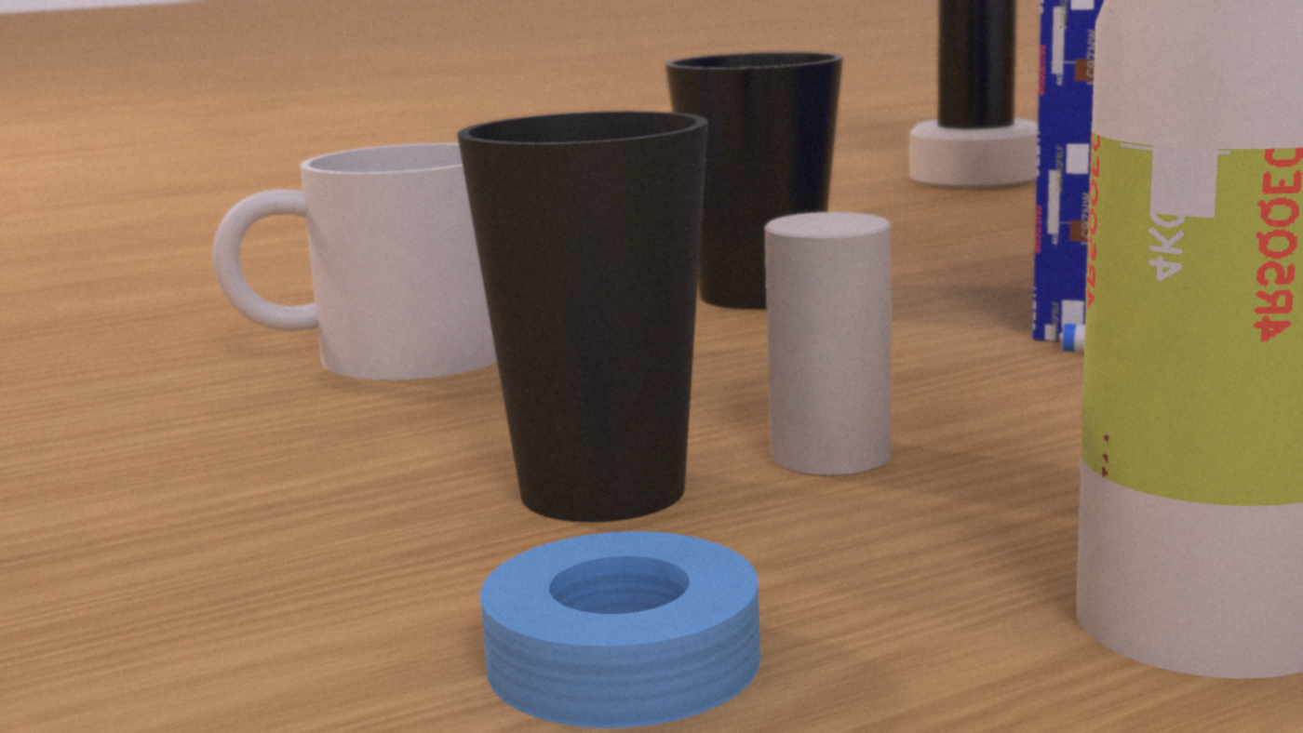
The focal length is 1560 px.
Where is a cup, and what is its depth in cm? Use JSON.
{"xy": [592, 300], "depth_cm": 41.8}
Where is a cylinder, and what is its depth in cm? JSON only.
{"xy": [828, 342], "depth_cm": 45.8}
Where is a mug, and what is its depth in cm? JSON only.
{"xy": [376, 263], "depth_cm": 58.1}
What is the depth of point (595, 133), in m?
0.467
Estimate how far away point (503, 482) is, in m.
0.478
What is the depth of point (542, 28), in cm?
264.8
